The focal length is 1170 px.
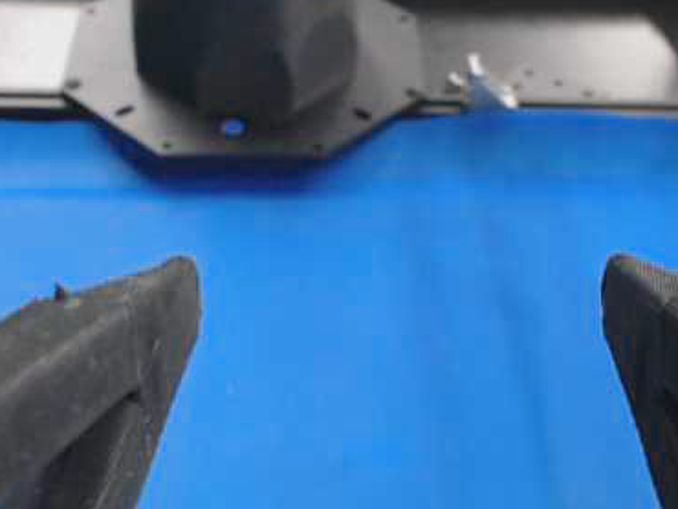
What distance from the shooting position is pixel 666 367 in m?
0.135

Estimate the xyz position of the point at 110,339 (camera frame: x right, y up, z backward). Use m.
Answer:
(-0.026, -0.010, -0.134)

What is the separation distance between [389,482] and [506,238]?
0.547 feet

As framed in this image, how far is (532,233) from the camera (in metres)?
0.601

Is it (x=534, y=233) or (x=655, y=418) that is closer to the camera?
(x=655, y=418)

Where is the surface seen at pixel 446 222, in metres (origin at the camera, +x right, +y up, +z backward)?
(0.056, 0.017, -0.604)

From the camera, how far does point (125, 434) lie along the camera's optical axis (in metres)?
0.143

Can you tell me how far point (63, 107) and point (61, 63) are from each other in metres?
0.069

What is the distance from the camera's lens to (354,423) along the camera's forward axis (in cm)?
50.5

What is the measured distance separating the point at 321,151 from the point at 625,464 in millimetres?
225

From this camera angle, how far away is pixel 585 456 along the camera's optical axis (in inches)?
19.58

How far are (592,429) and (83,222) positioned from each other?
26.9 centimetres

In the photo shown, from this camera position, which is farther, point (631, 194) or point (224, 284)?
point (631, 194)

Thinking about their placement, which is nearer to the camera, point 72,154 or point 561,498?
point 561,498

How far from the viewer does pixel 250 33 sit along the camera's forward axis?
0.596m

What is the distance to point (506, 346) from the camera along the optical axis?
542mm

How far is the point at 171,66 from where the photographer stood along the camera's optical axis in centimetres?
62.3

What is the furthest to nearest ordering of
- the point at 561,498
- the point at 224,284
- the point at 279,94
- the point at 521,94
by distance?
the point at 521,94, the point at 279,94, the point at 224,284, the point at 561,498

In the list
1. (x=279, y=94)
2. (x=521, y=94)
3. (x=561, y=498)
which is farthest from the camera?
(x=521, y=94)

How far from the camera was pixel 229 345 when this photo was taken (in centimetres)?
53.5

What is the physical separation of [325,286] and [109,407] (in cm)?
42.6

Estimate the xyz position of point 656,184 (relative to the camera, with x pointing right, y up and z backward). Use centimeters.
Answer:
(17.5, 3.9, -63.6)

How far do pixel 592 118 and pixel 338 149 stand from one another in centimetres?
14.5
